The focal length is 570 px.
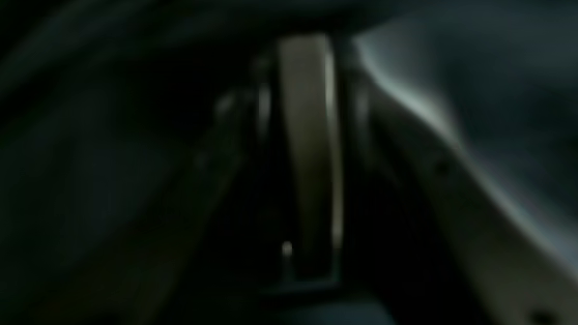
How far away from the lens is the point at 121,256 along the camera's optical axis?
68mm

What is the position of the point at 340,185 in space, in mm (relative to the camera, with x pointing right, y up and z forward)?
(9, -4, 95)

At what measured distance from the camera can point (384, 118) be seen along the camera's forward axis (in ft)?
0.296

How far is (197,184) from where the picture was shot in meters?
0.080

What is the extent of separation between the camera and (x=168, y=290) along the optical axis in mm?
62

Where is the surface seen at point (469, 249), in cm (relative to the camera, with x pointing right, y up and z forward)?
(2.1, -1.0, 6.6)

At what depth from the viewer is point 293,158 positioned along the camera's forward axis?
9.5cm

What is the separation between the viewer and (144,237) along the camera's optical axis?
0.232ft

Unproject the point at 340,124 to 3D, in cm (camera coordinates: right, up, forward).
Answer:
(0.9, 0.6, 9.4)

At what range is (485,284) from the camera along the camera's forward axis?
0.201ft

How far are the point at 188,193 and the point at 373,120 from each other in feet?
0.103

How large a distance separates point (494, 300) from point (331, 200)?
0.133ft

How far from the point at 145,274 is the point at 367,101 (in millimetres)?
46

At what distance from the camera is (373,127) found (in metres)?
0.089

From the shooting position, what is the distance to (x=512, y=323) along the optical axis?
0.183ft
